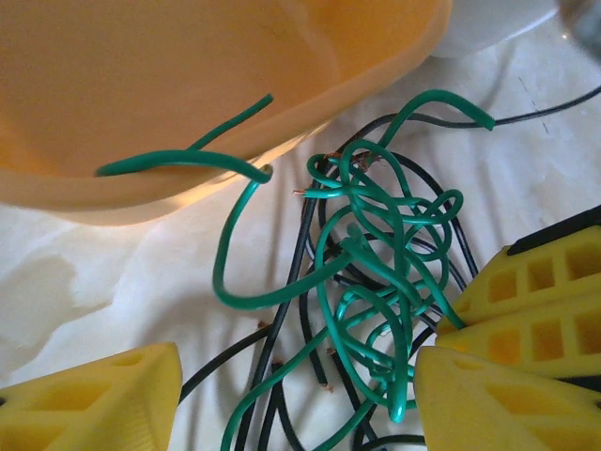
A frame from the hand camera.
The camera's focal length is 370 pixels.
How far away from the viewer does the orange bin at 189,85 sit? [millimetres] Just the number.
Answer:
148
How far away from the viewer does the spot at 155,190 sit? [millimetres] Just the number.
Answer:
74
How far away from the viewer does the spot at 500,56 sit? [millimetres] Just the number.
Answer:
220
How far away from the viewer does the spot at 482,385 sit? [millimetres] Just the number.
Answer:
71
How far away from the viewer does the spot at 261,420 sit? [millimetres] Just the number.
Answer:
129
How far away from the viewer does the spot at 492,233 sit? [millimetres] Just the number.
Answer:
184
